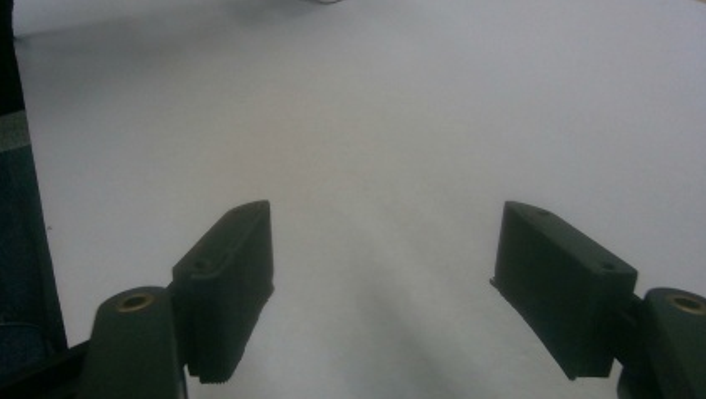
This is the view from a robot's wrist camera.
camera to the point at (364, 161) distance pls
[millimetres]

218 mm.

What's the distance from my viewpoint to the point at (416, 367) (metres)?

0.150 m.

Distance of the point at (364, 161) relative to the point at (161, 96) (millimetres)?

164 mm.

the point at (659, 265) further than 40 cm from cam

No.

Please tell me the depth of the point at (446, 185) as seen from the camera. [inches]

8.0 in.

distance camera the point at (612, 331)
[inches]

2.9 in.

